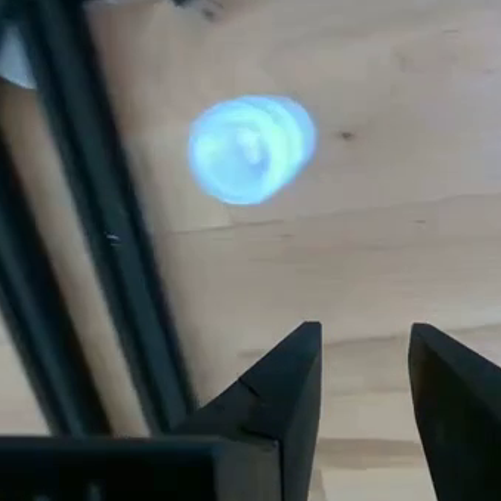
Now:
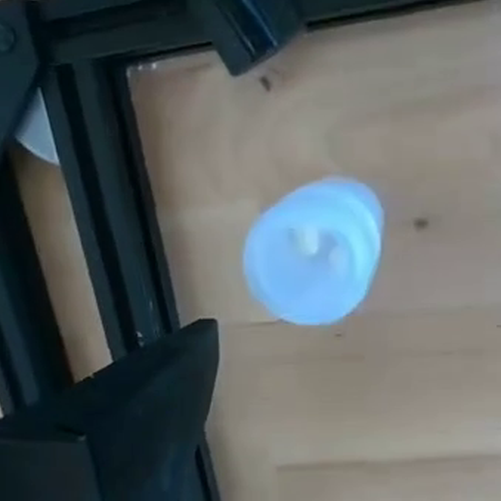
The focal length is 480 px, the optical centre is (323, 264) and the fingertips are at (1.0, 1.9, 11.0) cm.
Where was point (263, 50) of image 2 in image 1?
out of view
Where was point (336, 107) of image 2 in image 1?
[270, 33]
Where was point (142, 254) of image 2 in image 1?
[113, 171]
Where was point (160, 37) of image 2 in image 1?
out of view
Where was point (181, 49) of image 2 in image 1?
out of view
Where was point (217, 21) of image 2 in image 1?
out of view
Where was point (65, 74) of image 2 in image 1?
[32, 7]
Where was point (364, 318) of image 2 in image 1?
[306, 221]
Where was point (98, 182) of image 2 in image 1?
[69, 104]
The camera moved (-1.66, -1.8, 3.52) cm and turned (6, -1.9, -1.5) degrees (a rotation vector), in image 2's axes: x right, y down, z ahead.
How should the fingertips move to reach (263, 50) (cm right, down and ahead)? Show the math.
Same point in image 1: out of view, so can't triangulate
Estimated depth ≈ 13.6 cm
Right of the camera = (x - centre x) × depth / focal length = (263 - 323) × 13.6 / 480 = -1.7 cm
Down from the camera = (y - centre y) × depth / focal length = (50 - 264) × 13.6 / 480 = -6.1 cm
From the fingertips = (right, down, depth) - fingertips = (-1.7, -6.1, 13.6) - (1.0, 1.9, 11.0) = (-2.7, -8.0, 2.6) cm
Would the fingertips close on that exact spot? no
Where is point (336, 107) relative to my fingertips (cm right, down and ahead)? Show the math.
Same point in image 1: (270, 33)
Lens distortion: small
Without the rotation = (270, 33) rotated by (-6, 1.9, 1.5) degrees = (293, 92)
Parallax in x = 293 - 336 = -43 px
Pixels from centre = 293 - 323 = -30 px
Depth = (focal length × move right - pixels from centre × move ahead) / parallax = (480 × (-1.66) - (-30) × 3.52) / (-43) = (-796.8 - (-105.6)) / (-43) = -691.2 / (-43) = 16.1 cm
Right of the camera = (x - centre x) × depth / focal length = (336 - 323) × 16.1 / 480 = 0.4 cm
Down from the camera = (y - centre y) × depth / focal length = (107 - 264) × 16.1 / 480 = -5.3 cm
From the fingertips = (right, down, depth) - fingertips = (0.4, -5.3, 16.1) - (1.0, 1.9, 11.0) = (-0.6, -7.2, 5.1) cm
Would the fingertips close on that exact spot? no
